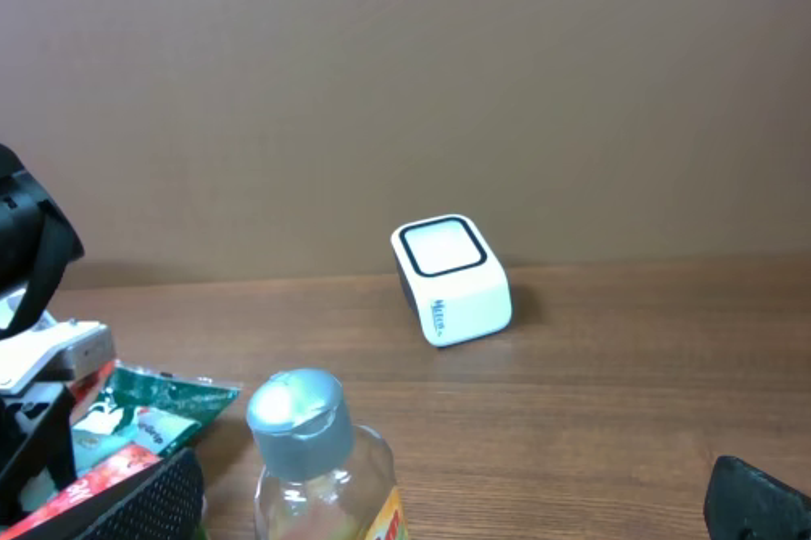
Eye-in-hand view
* **lateral correction for the bottle located at [332, 534]:** left
* **gripper lateral delta to the green packet (centimetres):** left by 22.3
* **the green packet approach depth from the fingertips (centimetres):** 23.8
* **the bottle located at [332, 534] distance along gripper axis (centimetres):** 5.3
